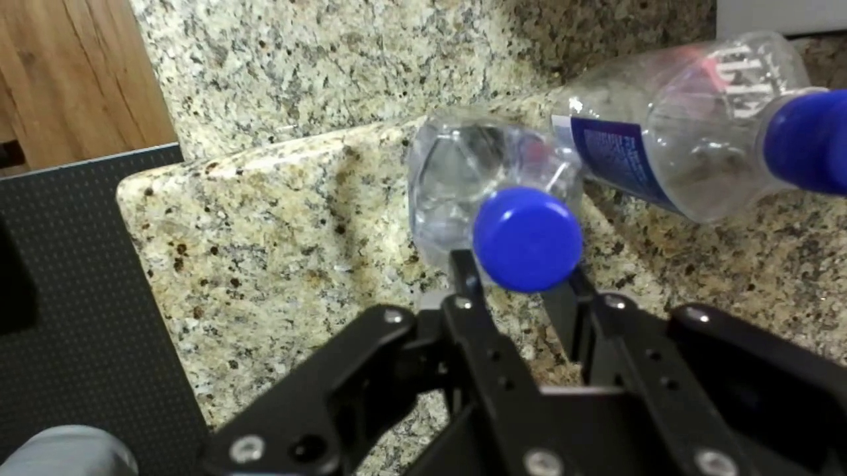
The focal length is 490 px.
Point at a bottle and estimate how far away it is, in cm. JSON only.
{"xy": [701, 126], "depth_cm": 16.8}
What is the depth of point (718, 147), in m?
0.166
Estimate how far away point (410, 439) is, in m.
0.357
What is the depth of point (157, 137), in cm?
113.6
